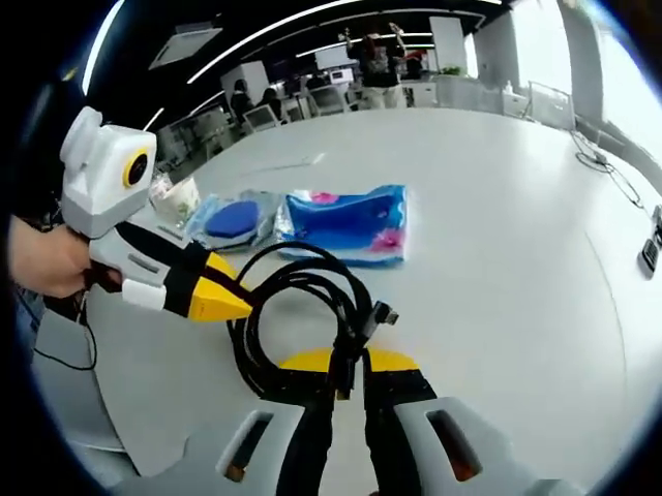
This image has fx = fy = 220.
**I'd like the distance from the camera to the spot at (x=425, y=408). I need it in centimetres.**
5.3cm

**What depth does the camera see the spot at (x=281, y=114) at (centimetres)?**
271.4cm

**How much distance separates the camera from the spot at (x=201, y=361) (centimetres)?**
14.9cm

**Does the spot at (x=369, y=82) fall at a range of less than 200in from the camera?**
Yes

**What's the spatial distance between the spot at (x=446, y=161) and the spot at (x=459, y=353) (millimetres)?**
302mm

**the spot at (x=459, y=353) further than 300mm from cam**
No

